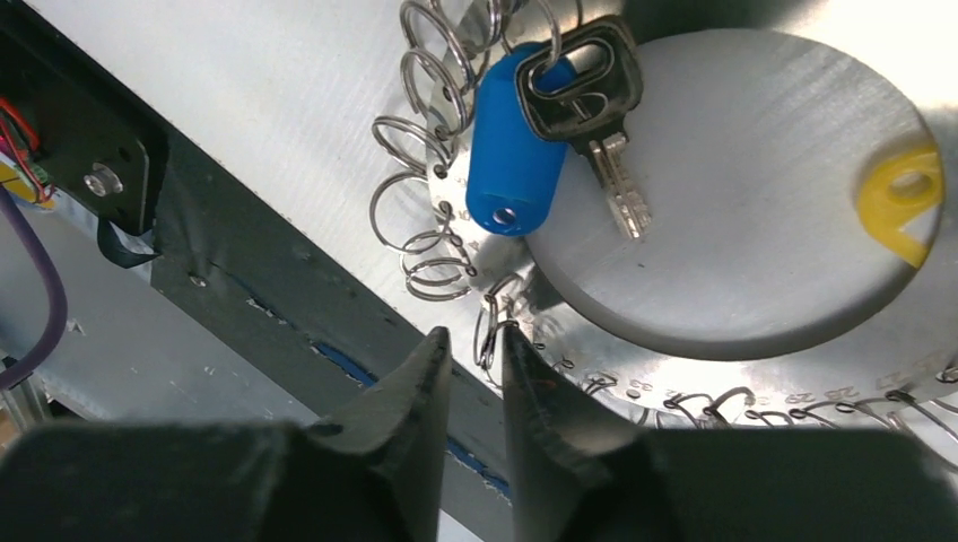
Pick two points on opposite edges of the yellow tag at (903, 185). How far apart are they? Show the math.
Physical size: about 1.9 cm
Endpoints: (886, 247), (913, 150)
Size in pixels = sqrt((913 - 886)^2 + (247 - 150)^2) = 101 px
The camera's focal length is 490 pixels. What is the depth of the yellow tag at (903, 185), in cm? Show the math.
Depth = focal length * physical size / size in pixels = 490 * 1.9 / 101 = 9.2 cm
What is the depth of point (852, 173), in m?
0.095
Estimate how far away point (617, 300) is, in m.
0.137
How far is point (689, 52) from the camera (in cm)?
9.3
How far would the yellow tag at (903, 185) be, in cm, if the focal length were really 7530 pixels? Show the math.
Depth = focal length * physical size / size in pixels = 7530 * 1.9 / 101 = 141.7 cm
